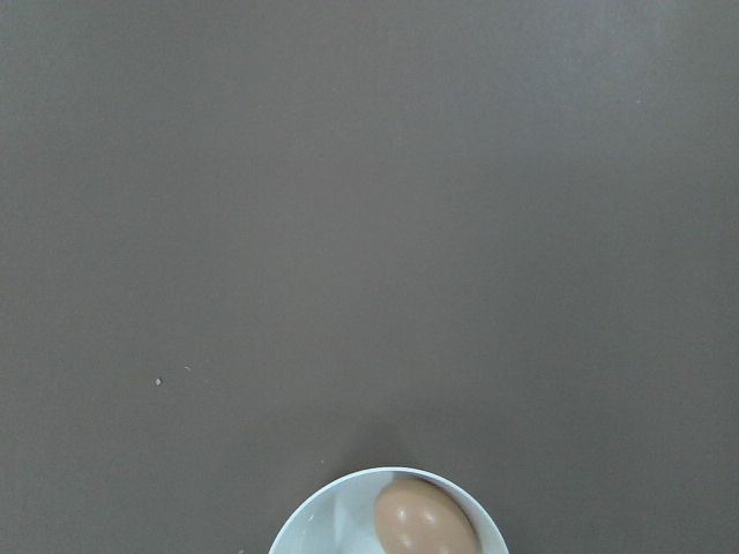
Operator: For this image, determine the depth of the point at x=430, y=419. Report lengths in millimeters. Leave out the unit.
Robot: 305
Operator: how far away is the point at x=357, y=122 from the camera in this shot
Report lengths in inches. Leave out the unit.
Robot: 12.5
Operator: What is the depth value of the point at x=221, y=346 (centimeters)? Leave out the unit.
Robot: 29.7
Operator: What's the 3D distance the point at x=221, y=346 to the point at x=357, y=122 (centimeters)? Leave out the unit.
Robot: 15.1
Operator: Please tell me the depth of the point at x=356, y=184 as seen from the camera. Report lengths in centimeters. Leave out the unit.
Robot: 31.3
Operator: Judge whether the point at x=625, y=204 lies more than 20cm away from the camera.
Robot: yes
